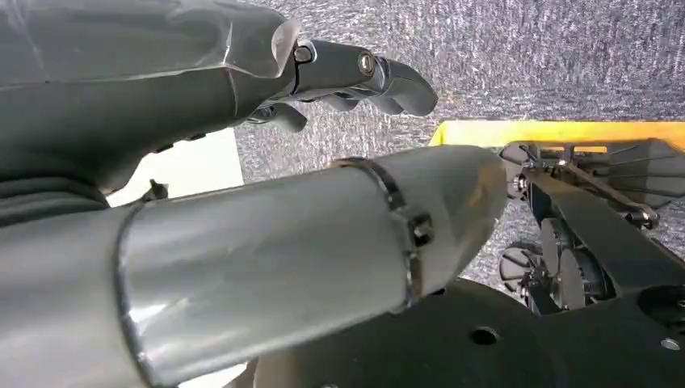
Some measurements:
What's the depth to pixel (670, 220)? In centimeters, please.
43.2 cm.

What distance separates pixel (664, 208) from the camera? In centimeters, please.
42.9 cm.

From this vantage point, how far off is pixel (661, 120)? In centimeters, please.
41.0 cm.

